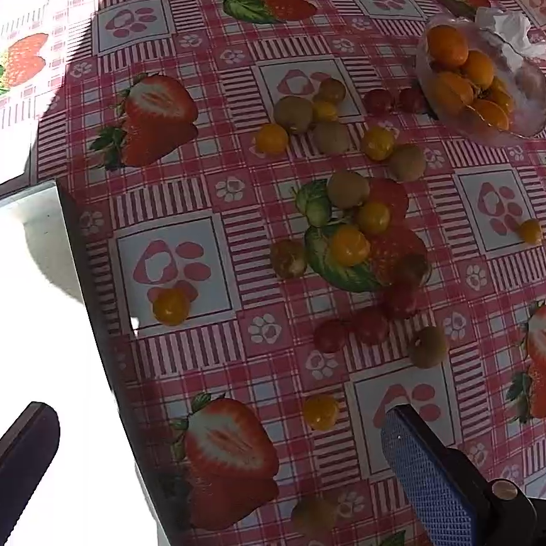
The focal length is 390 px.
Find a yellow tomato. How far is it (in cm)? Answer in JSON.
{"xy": [348, 246], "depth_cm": 21.9}
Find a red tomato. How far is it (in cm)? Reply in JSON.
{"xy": [370, 322], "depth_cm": 21.2}
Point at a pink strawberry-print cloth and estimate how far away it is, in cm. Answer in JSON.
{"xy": [195, 220], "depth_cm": 24.7}
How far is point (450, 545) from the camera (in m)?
0.062
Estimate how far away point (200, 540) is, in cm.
21.0
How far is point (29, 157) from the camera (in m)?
0.264
